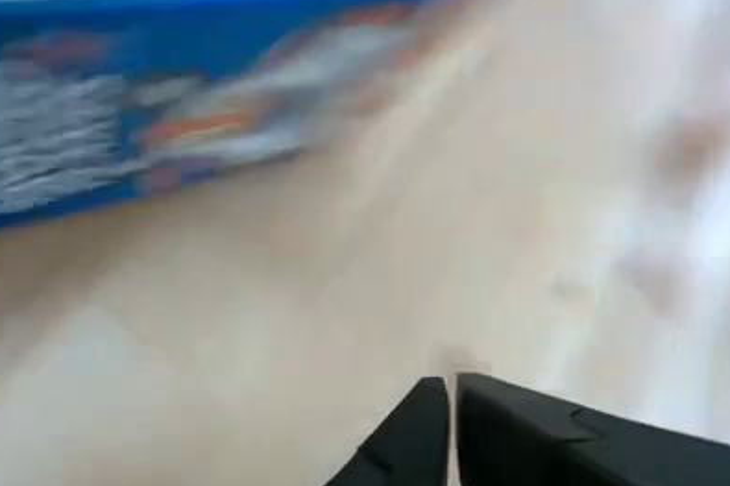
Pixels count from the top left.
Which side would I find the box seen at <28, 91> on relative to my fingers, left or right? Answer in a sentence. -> Measured against the claw, the box seen at <28, 91> lies left.
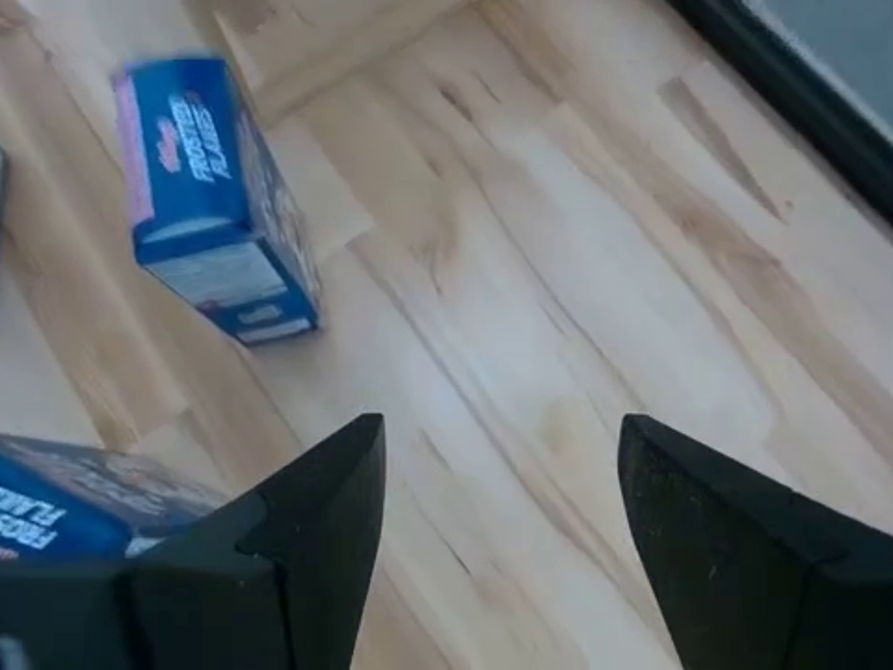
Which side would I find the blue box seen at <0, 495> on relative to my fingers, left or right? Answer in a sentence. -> Measured against the claw, the blue box seen at <0, 495> lies left.
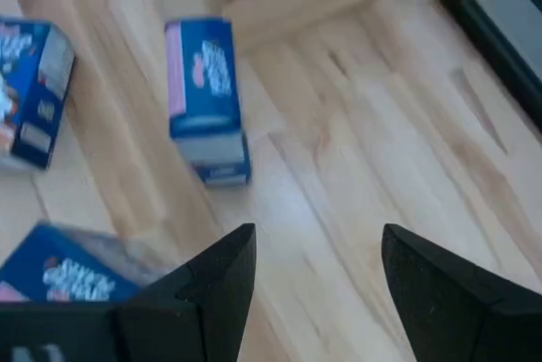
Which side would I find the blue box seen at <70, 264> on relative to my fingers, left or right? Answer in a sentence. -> Measured against the claw, the blue box seen at <70, 264> lies left.
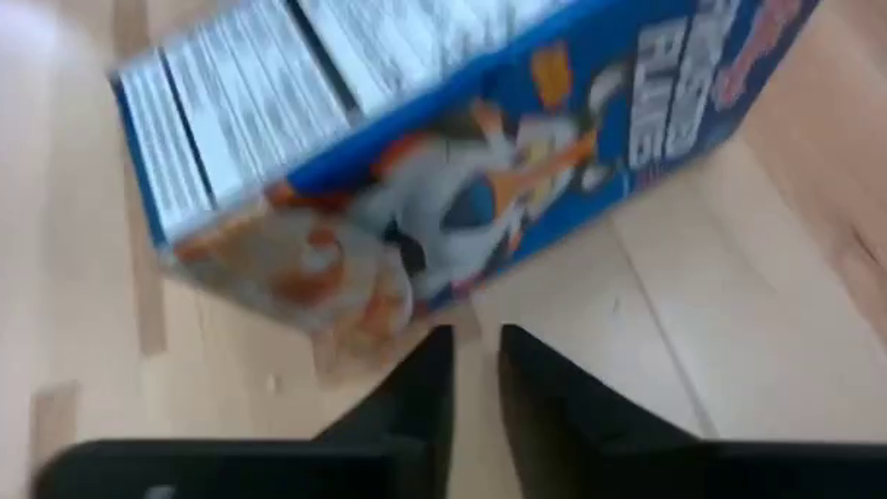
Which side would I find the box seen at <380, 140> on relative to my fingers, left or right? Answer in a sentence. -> Measured against the claw, the box seen at <380, 140> lies left.
